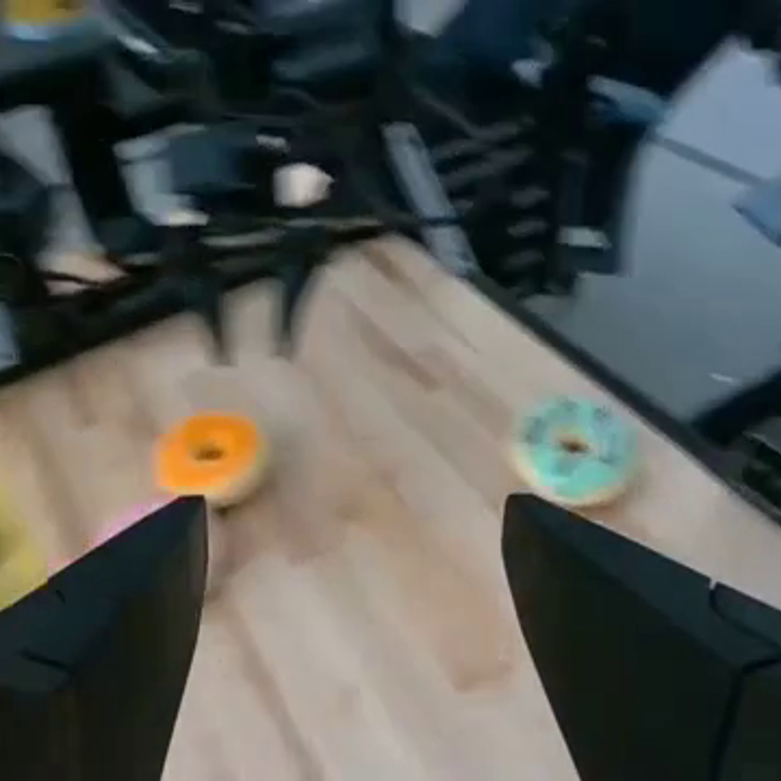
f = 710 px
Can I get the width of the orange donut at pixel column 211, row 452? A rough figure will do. 0.08m.
